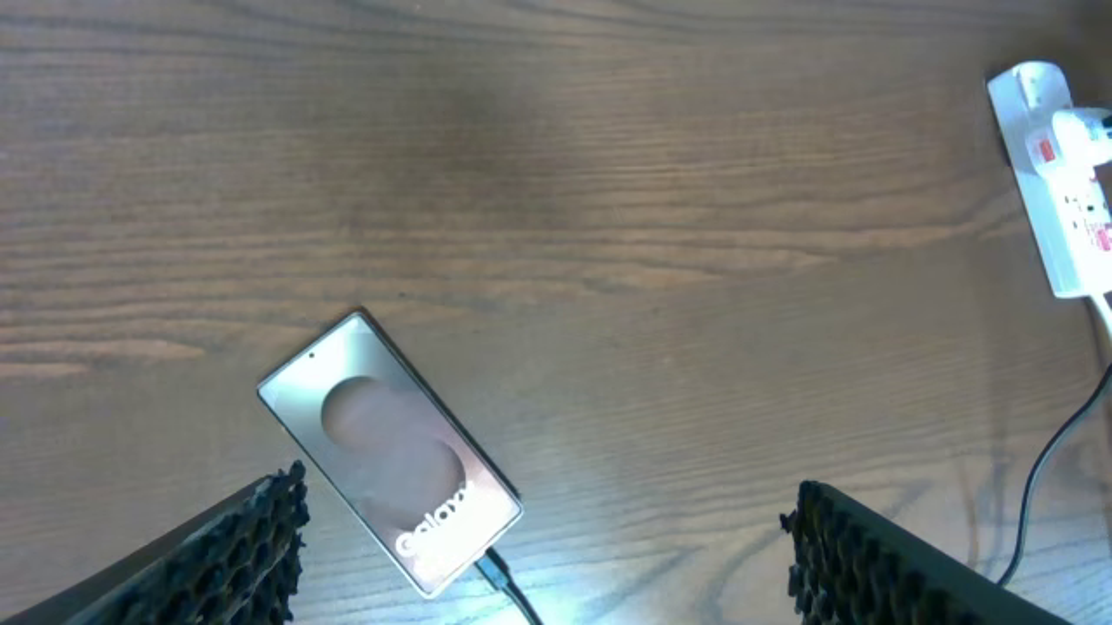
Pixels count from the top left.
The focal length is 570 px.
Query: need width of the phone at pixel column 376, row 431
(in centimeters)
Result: approximately 8.0 centimetres
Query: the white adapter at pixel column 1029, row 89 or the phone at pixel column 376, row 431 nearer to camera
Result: the phone
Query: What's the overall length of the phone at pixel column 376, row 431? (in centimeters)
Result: approximately 16.4 centimetres
